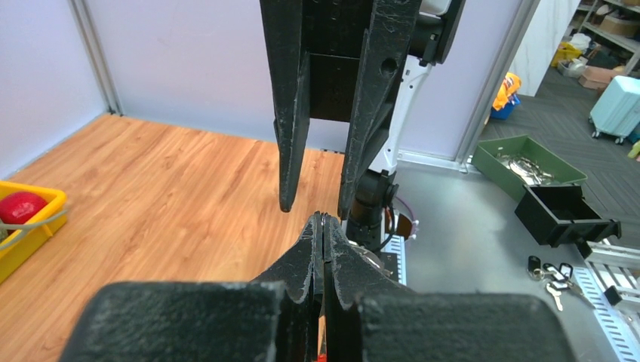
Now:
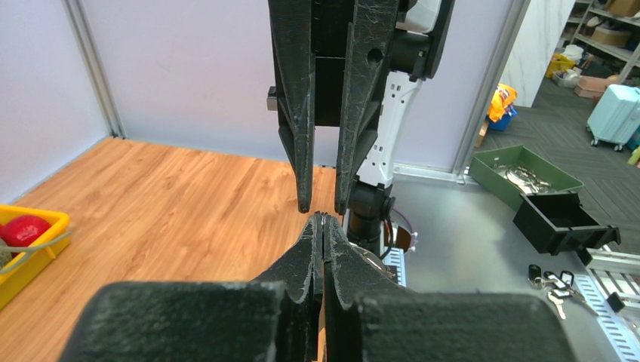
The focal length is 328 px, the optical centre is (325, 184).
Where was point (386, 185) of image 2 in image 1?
[390, 172]
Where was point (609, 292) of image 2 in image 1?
[607, 286]
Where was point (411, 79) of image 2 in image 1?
[421, 64]
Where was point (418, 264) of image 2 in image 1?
[418, 252]
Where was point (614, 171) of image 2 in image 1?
[614, 164]
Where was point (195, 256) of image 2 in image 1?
[194, 238]
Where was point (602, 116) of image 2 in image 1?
[606, 108]
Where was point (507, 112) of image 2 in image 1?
[510, 101]
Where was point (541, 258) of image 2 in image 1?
[541, 249]
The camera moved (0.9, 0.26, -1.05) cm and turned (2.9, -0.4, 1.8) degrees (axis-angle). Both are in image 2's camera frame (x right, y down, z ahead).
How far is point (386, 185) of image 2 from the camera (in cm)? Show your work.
Same point in image 1: (390, 172)
Lens distortion: small
With the camera's turn undone = (390, 172) rotated by (-2.9, 0.4, -1.8) degrees = (392, 187)
Shift in x = 392 − 386 = 6 px, too small to triangulate
Depth by eye ≈ 58.2 cm
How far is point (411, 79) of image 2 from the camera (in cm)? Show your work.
Same point in image 1: (421, 64)
Lens distortion: small
With the camera's turn undone = (421, 64) rotated by (-2.9, 0.4, -1.8) degrees = (418, 79)
Shift in x = 418 − 411 = 7 px, too small to triangulate
Depth by eye ≈ 52.0 cm
